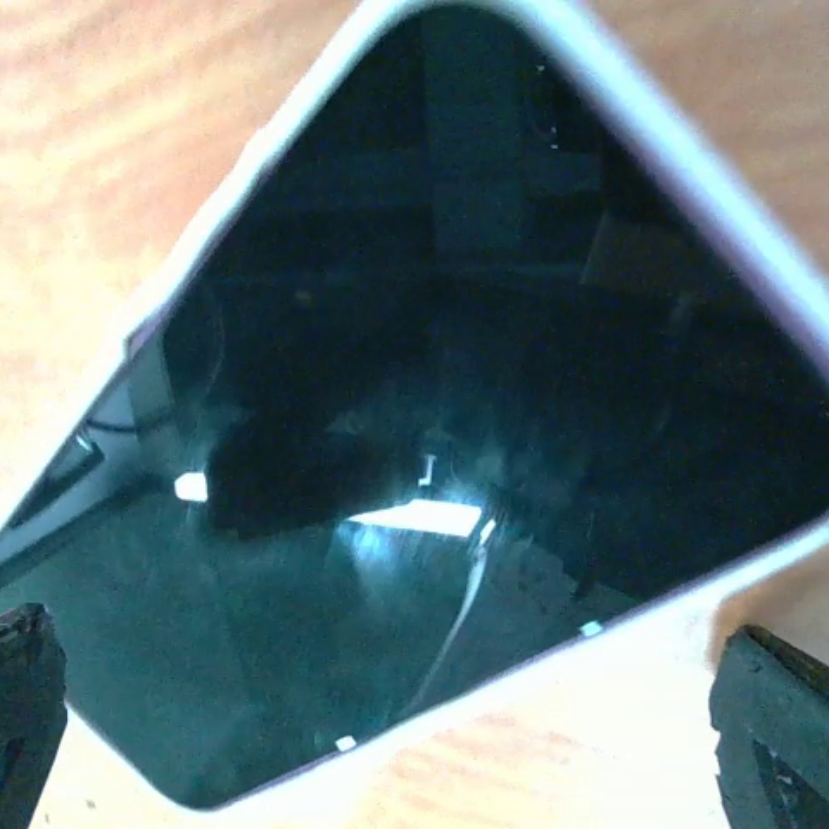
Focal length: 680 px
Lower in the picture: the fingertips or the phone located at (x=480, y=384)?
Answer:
the fingertips
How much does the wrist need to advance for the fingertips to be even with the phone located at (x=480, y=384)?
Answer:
1.0 centimeters
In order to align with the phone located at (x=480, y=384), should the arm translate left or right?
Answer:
right
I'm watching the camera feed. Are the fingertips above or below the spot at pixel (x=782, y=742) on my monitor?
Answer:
above
